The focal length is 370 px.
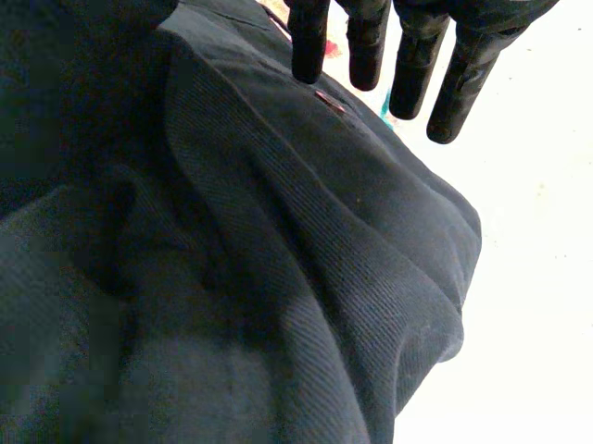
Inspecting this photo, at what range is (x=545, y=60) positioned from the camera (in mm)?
593

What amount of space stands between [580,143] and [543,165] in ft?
0.179

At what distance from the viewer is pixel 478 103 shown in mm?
656

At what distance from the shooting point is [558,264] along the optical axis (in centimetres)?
55.0

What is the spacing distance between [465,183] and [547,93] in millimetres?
186

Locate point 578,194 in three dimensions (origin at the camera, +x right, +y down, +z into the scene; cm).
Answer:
(42.9, -3.7, 54.3)

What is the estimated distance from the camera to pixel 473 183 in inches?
25.45

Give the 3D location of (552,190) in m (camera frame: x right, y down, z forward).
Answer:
(0.406, -0.045, 0.566)

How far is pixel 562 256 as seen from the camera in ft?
1.793

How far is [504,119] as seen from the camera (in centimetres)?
62.3

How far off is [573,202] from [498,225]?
0.107 meters

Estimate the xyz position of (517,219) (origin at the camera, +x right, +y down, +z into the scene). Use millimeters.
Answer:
(367, 1, 593)

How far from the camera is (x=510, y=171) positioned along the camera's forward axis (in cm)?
60.9

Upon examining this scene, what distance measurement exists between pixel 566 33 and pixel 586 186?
0.250m

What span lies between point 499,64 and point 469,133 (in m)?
0.127

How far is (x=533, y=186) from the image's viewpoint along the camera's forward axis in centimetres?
58.4

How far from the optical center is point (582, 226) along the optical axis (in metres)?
0.536
